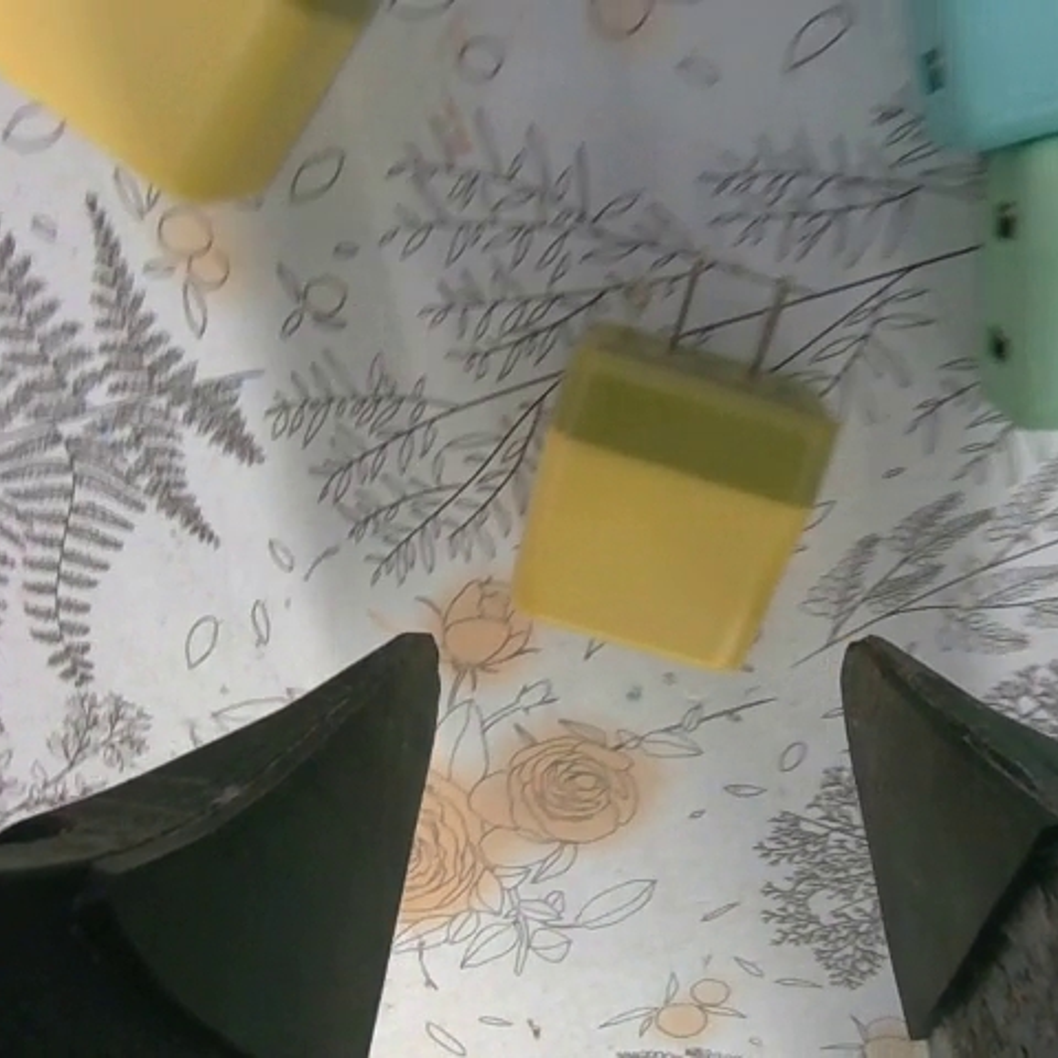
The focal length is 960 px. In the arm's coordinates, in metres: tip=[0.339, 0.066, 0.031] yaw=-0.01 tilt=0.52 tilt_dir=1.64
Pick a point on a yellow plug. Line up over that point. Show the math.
Yellow plug: pixel (691, 441)
Spot straight below the gripper: (639, 648)
Error right in the image: about 0.008 m
Error up in the image: about 0.034 m
Image right, in the arm's axes = (cos(yaw), sin(yaw)) = (cos(-0.01), sin(-0.01)) = (1.000, -0.010)
Image up, in the arm's axes = (-sin(yaw), cos(yaw)) = (0.010, 1.000)
Move = error right * image right + error up * image up = 0.008 * (1.000, -0.010) + 0.034 * (0.010, 1.000) = (0.008, 0.034) m
New position = tip + move = (0.339, 0.066) + (0.008, 0.034) = (0.347, 0.100) m
Distance to move = sqrt(0.008^2 + 0.034^2) = 0.035 m
Lined up to begin with (within 0.02 m)? 0.035 >= 0.02, so no
